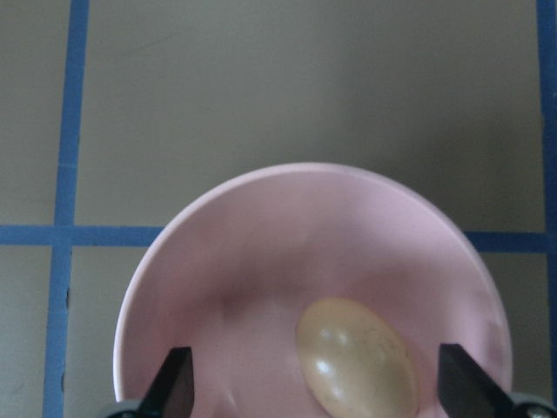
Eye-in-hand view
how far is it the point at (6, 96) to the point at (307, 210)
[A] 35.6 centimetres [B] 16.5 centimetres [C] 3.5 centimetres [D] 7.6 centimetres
B
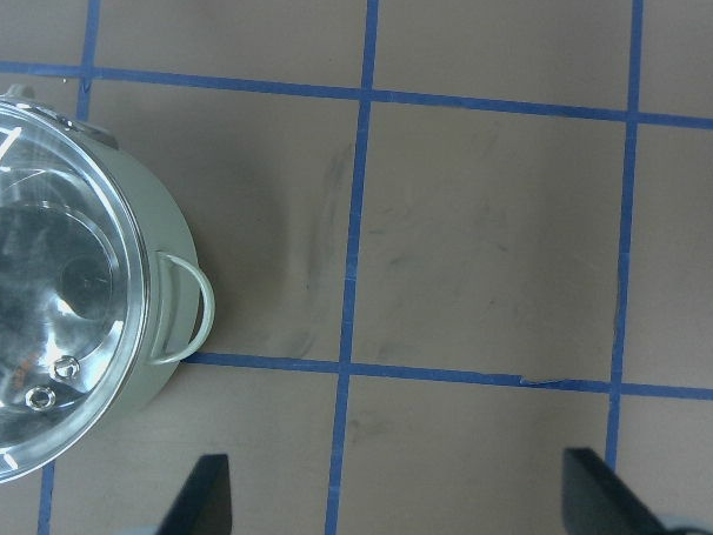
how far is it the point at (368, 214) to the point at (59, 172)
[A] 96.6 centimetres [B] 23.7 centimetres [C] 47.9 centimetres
B
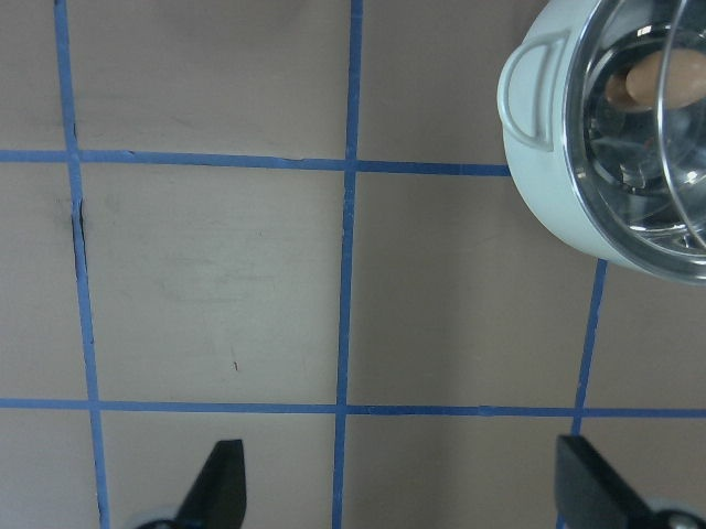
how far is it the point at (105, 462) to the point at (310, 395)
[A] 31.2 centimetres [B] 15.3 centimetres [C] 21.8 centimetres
C
